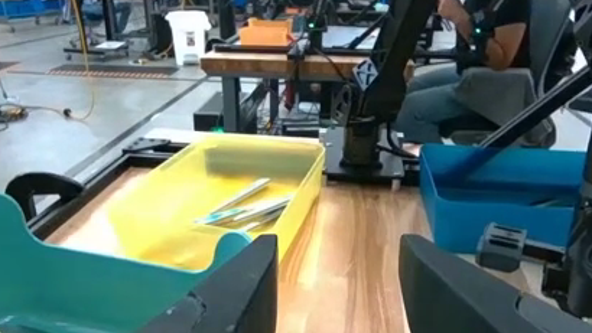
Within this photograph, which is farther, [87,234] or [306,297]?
[87,234]

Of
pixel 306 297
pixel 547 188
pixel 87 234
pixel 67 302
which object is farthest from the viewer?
pixel 547 188

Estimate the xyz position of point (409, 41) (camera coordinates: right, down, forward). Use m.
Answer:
(0.141, -0.155, 0.579)

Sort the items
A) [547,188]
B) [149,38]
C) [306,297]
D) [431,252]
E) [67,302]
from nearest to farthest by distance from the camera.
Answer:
1. [431,252]
2. [67,302]
3. [306,297]
4. [547,188]
5. [149,38]

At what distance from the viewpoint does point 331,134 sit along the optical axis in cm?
81.4

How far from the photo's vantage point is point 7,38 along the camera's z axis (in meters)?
5.461

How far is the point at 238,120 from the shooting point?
6.294ft

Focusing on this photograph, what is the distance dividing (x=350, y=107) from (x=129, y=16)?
5.451 m

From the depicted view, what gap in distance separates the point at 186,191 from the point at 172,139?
0.206 m

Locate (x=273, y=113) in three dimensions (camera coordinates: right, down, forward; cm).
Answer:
(-11.7, -28.2, 248.9)

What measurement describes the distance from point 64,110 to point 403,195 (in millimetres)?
3688

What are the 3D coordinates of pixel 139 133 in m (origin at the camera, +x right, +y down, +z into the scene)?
(-1.087, -0.230, 3.267)

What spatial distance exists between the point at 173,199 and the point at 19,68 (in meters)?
5.306

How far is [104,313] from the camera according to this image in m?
0.392

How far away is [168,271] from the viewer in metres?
0.350

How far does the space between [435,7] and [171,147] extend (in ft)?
1.543

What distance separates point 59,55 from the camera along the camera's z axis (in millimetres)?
5283

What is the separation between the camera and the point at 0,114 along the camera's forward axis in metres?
3.547

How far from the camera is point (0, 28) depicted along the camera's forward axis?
5.398 m

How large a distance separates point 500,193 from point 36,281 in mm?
584

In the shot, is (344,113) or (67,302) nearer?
(67,302)

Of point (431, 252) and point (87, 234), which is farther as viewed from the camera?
point (87, 234)

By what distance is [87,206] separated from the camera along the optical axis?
0.611 metres
